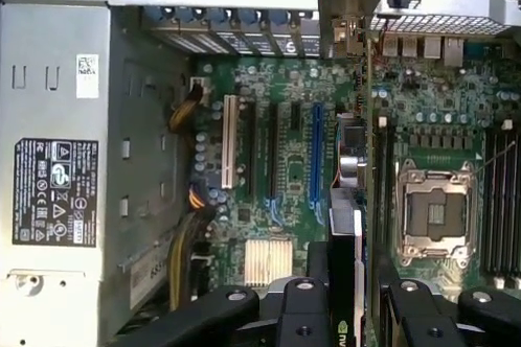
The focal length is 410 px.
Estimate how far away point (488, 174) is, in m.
0.39
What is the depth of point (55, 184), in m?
0.25
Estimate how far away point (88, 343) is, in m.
0.25
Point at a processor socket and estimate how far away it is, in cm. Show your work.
Position in the image: (435, 200)
Edge pixels: (434, 257), (437, 172)
Size in the image = sqrt((437 - 434)^2 + (257 - 172)^2) = 85 px
True size: about 8.1 cm
Distance = focal length * true size / size in the image = 410 * 8.1 / 85 = 39.1 cm
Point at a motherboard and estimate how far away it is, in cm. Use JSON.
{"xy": [266, 161], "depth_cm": 38.9}
